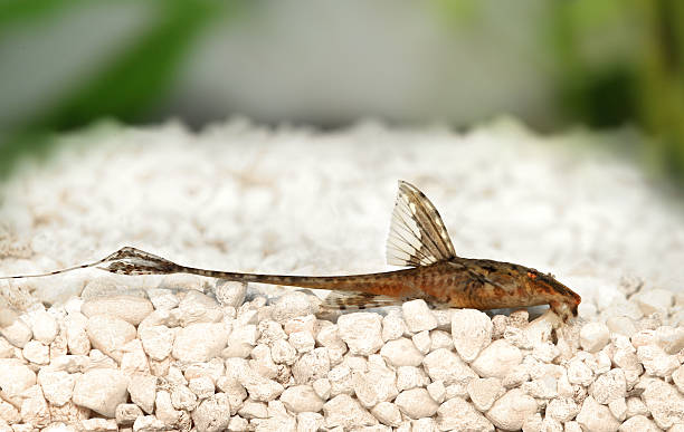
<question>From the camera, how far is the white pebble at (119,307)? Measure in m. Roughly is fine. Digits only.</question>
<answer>0.28</answer>
